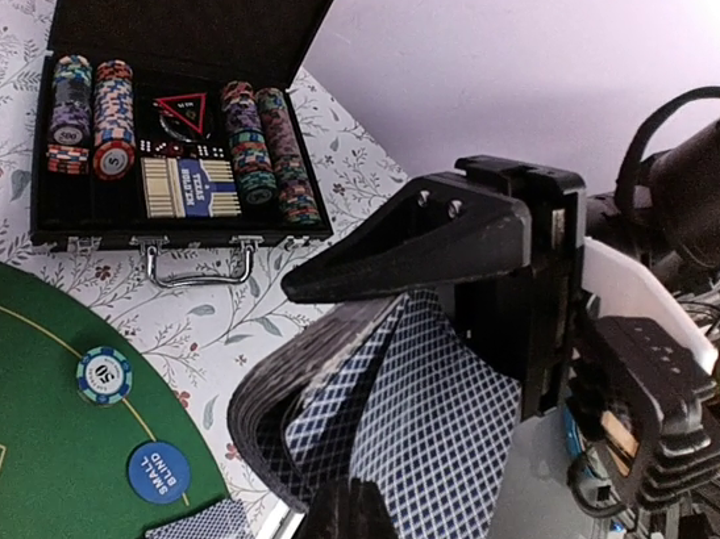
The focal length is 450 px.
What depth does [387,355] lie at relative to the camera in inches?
4.71

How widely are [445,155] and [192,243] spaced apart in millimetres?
450

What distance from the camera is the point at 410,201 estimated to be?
0.545ft

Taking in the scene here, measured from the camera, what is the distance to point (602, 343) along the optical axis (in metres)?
0.107

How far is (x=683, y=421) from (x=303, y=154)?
461mm

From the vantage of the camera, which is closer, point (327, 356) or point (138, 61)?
point (327, 356)

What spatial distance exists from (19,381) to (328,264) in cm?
26.8

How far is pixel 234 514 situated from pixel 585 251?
0.312 m

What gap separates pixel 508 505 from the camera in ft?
1.671

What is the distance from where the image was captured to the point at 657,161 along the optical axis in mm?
170

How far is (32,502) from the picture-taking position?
22.1cm

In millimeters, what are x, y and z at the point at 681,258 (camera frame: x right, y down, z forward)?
(144, -5, 166)

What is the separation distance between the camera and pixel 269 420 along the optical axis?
10.1 cm

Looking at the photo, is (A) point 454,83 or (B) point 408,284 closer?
(B) point 408,284

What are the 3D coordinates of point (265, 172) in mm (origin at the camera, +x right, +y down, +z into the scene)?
(-93, -96, 429)

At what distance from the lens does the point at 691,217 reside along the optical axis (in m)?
0.147

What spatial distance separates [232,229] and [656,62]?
56.6cm

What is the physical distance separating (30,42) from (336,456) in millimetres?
517

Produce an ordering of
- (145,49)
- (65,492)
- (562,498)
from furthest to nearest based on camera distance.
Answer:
1. (562,498)
2. (145,49)
3. (65,492)

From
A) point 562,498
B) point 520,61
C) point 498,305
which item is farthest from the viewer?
point 562,498

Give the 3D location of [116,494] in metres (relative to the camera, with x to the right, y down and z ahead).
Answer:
(-0.175, 0.163, 0.263)

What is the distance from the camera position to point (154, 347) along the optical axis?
1.094ft

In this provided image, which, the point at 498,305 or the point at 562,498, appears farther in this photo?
the point at 562,498
